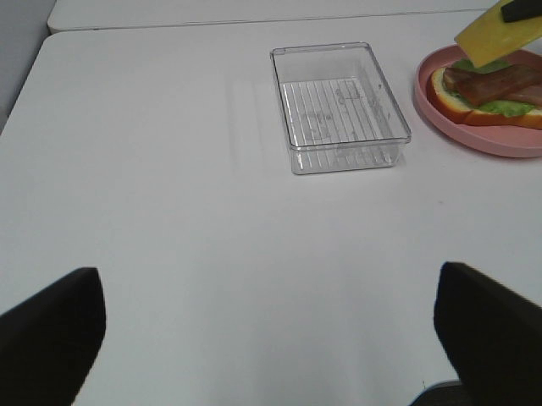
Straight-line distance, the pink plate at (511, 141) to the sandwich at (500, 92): 6.2 cm.
